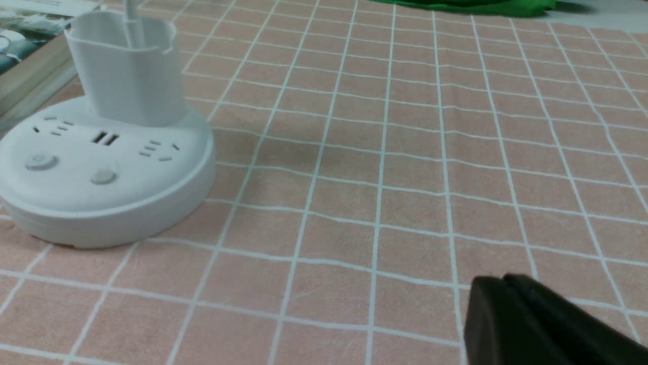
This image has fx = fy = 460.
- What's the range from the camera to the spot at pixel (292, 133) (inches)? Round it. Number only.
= 14
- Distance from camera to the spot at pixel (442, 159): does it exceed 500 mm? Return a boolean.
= false
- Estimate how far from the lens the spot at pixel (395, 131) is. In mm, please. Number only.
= 376
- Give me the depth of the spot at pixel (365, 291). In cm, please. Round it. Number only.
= 26
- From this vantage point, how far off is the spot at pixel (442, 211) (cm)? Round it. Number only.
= 31
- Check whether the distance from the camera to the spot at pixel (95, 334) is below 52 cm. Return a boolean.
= true
